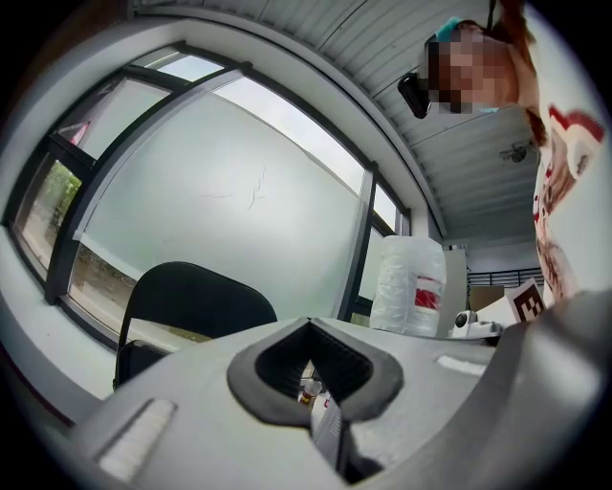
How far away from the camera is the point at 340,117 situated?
1051 mm

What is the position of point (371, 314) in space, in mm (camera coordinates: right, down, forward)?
(234, 248, 470)

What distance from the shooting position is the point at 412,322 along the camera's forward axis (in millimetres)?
339

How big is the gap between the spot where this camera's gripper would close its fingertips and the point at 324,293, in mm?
860

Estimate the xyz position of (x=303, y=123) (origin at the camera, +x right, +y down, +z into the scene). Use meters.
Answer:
(-0.029, -1.036, 1.008)

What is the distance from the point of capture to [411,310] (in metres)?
0.356

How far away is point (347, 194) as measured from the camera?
3.795ft

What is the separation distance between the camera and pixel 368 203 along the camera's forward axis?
1.158 meters

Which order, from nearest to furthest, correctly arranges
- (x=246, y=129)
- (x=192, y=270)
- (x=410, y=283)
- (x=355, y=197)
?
1. (x=192, y=270)
2. (x=410, y=283)
3. (x=246, y=129)
4. (x=355, y=197)

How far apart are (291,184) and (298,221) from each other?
24.9 cm

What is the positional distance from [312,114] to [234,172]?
0.980 metres

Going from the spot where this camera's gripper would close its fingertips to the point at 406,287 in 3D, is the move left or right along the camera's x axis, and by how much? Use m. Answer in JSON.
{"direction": "right", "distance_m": 0.302}

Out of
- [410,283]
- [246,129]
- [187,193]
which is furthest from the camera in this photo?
[246,129]

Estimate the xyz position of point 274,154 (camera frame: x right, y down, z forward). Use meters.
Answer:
(-0.208, -0.596, 0.835)

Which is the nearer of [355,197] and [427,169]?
[355,197]

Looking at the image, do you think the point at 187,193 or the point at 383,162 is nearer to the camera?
the point at 187,193

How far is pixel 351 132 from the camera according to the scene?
45.53 inches

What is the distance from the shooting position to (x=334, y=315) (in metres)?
0.924

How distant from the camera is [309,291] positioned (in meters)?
0.864

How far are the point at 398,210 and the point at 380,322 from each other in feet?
6.043

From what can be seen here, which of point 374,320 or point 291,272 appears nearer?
point 374,320

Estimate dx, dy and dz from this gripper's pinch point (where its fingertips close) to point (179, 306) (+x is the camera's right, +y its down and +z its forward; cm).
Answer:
(-33.2, 10.1, 17.0)

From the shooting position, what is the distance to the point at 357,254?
39.91 inches

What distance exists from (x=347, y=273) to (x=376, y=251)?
512mm

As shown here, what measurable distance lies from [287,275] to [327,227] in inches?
17.13

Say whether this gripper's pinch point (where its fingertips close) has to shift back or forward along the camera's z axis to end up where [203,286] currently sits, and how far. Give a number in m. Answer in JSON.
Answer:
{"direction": "forward", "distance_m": 0.216}

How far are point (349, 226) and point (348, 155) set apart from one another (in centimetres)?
75.8
